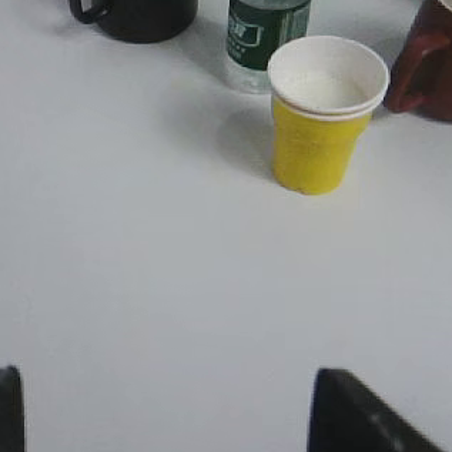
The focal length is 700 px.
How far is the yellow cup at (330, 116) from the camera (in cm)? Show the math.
Actual size ≈ 9.7 cm
Opposite edges: (326, 35), (335, 188)
Apparent size = √((335 - 326)² + (188 - 35)²) = 153 px
Distance = focal length × actual size / apparent size = 700 × 9.7 / 153 = 44.4 cm
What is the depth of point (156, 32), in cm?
57.9
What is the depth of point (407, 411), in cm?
36.5
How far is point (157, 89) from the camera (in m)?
0.547
